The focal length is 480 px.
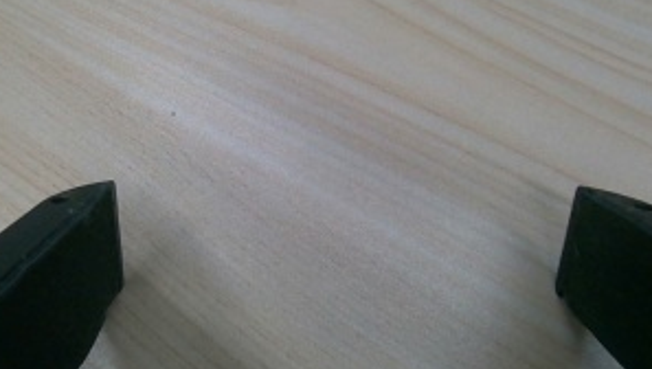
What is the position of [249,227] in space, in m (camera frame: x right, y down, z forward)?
(-0.017, 0.009, 0.103)

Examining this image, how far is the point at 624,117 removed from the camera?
0.401 ft

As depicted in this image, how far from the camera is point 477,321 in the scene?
0.098 m

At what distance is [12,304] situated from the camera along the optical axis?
5.4 cm

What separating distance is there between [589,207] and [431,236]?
33 mm

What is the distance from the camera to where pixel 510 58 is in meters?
0.128

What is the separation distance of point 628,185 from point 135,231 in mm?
112

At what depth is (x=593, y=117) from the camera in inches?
4.79

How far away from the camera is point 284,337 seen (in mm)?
94

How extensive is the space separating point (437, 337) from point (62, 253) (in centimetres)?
7.0

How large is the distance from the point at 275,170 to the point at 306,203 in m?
0.011

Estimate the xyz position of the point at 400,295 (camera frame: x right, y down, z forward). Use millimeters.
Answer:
(15, 22, 99)

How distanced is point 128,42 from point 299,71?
0.047 meters

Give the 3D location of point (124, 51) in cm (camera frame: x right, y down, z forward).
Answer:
(-5.4, -3.5, 12.2)

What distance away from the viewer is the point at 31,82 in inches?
4.55

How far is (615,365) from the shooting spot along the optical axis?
0.097 meters

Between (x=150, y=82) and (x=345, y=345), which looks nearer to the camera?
(x=345, y=345)

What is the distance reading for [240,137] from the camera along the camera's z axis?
0.370 ft

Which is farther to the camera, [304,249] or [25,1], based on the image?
[25,1]

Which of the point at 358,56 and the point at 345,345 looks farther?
the point at 358,56

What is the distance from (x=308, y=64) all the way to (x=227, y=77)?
2.1 cm
